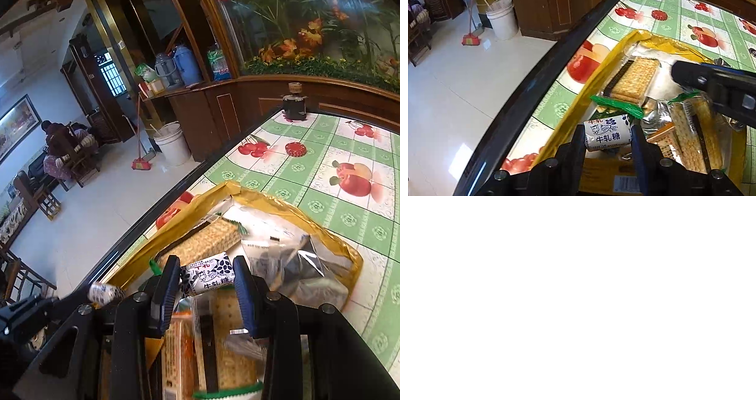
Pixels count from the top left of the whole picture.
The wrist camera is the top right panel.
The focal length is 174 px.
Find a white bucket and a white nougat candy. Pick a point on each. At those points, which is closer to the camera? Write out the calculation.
White bucket: pixel (503, 17), depth ≈ 138.2 cm
White nougat candy: pixel (607, 134), depth ≈ 11.4 cm
Compare the depths: 11.4 < 138.2
Answer: white nougat candy
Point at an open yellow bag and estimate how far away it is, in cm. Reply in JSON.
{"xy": [589, 83], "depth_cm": 18.1}
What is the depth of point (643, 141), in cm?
9.9
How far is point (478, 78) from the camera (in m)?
1.216
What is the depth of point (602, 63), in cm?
19.9
